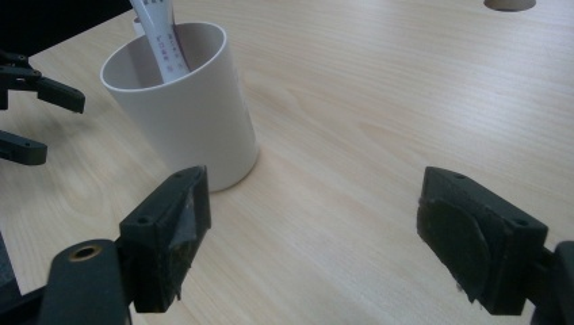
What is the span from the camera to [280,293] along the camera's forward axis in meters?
0.168

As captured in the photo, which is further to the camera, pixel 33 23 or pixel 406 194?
pixel 33 23

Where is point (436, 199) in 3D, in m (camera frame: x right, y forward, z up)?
(0.046, 0.089, -0.011)

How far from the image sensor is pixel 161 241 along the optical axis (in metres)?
0.066

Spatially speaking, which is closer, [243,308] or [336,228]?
[243,308]

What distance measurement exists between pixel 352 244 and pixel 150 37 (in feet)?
0.553

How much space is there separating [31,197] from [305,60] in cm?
29.2

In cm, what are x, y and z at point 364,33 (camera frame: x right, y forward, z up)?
(9.2, 33.9, 15.1)

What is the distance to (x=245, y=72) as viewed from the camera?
32.8 centimetres

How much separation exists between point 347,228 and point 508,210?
0.401ft

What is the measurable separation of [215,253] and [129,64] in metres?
0.136

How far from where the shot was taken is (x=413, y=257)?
16.7cm

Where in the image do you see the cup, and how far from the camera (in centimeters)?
[186, 115], 16.8 centimeters

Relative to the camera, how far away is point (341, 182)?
0.687 ft

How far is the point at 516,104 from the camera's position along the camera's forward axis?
8.99 inches

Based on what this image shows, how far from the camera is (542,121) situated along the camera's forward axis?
21.3cm

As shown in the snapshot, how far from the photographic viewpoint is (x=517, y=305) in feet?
0.223
